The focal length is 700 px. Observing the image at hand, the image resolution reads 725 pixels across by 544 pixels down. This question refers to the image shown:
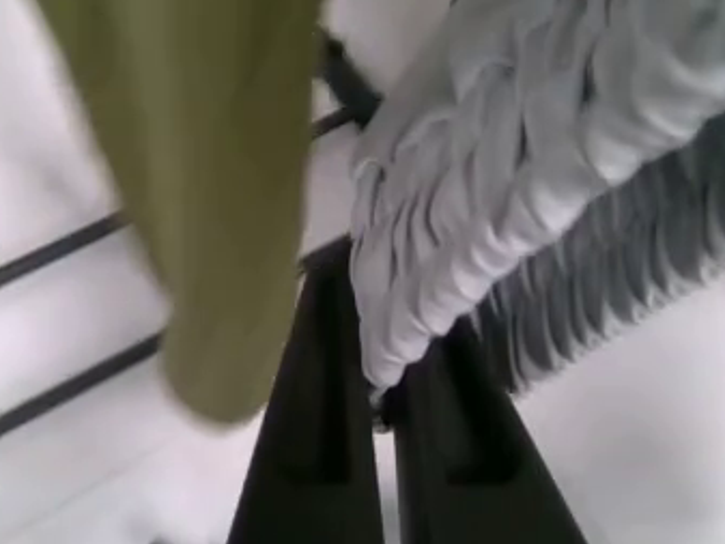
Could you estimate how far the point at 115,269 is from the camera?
73.0cm

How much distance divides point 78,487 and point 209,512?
0.417 ft

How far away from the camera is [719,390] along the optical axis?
2.688 ft

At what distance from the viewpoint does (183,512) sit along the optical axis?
0.652 m

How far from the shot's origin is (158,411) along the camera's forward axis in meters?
0.682

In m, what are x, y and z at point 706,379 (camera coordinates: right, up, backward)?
(0.388, -0.123, -0.821)

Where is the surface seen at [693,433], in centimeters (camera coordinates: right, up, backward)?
(36.1, -17.8, -79.2)

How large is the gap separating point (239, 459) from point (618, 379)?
1.394ft

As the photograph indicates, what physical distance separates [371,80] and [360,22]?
9.9cm

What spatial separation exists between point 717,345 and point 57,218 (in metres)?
0.764

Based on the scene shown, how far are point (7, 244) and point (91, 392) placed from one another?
192 millimetres

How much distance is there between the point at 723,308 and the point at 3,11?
0.945m

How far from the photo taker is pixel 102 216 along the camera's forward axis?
0.753 m

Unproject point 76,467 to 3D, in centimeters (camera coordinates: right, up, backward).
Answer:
(-27.5, -18.8, -64.8)

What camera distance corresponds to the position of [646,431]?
781mm

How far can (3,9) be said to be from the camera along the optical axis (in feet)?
2.738

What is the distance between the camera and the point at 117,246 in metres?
0.738

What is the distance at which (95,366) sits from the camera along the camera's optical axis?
68.4cm
